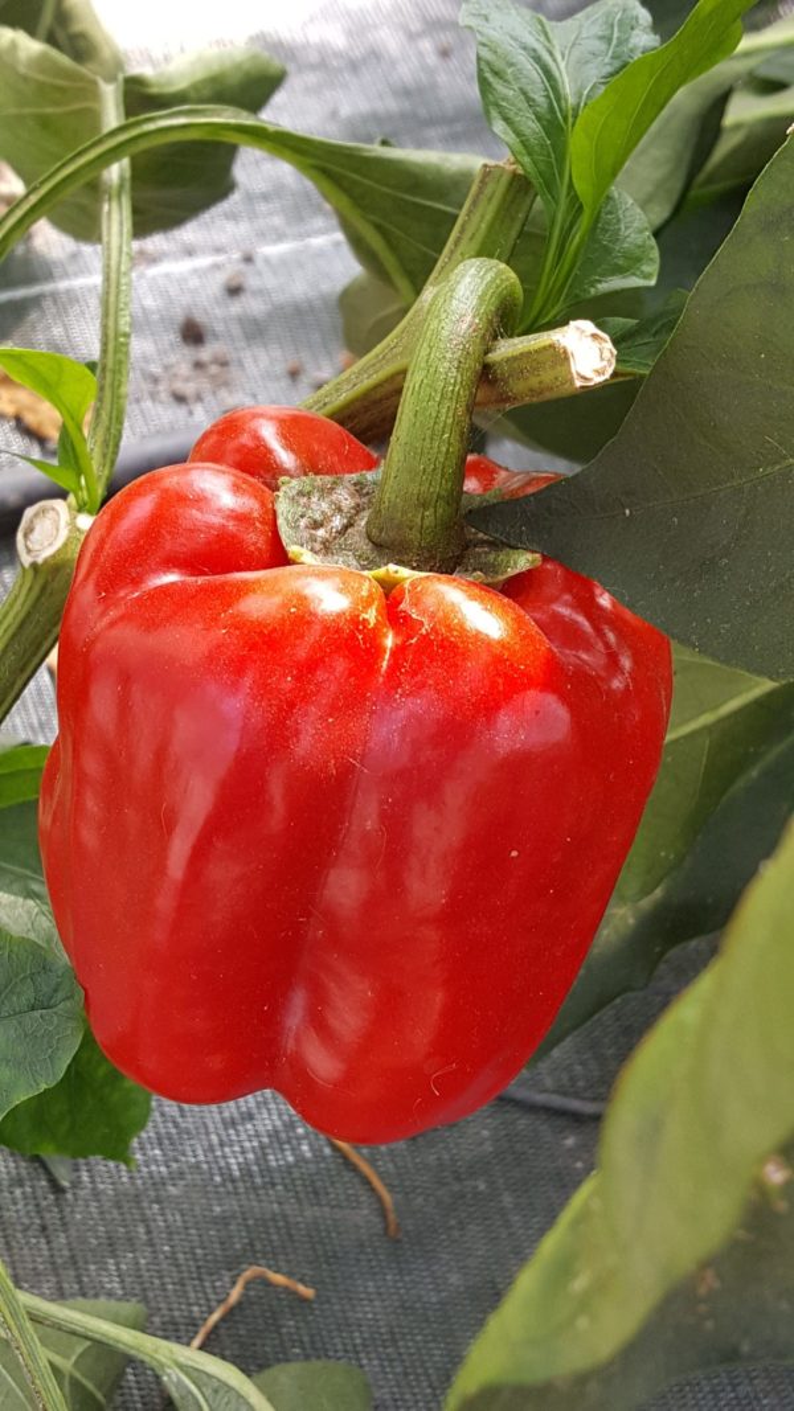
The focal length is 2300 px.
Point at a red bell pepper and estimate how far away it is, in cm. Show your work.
Location: (335, 807)
Edge pixels: (86, 542), (539, 1038)
Apparent span = √((539 − 86)² + (1038 − 542)²) = 672 px
Actual span ≈ 9.2 cm
Distance from the camera = focal length × actual span ÷ apparent span = 2300 × 9.2 ÷ 672 = 31.5 cm
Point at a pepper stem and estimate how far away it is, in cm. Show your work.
Location: (441, 418)
Edge pixels: (404, 562), (481, 259)
Apparent span = √((481 − 404)² + (562 − 259)²) = 313 px
Actual span ≈ 4.4 cm
Distance from the camera = focal length × actual span ÷ apparent span = 2300 × 4.4 ÷ 313 = 32.3 cm
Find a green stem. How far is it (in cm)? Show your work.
Location: (113, 303)
Edge pixels: (97, 507), (118, 80)
Apparent span = √((118 − 97)² + (507 − 80)²) = 428 px
Actual span ≈ 7.2 cm
Distance from the camera = focal length × actual span ÷ apparent span = 2300 × 7.2 ÷ 428 = 38.7 cm
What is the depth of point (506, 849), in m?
0.312
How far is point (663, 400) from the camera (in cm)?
31.6
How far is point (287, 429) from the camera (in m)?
0.345
